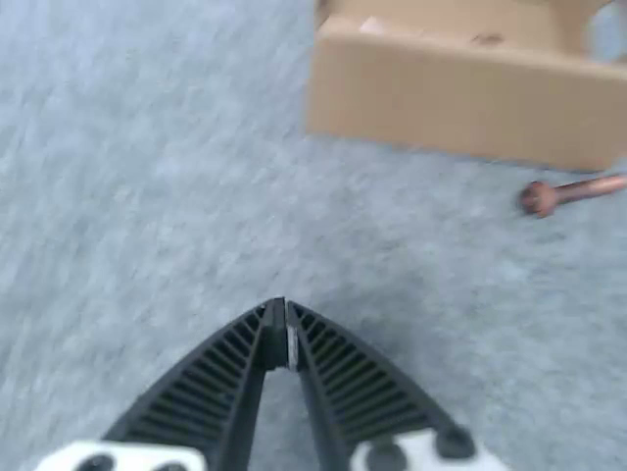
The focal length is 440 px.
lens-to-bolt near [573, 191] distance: 22.2cm
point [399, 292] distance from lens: 19.8cm
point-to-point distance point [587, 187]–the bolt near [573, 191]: 0.9cm
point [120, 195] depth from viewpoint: 20.8cm
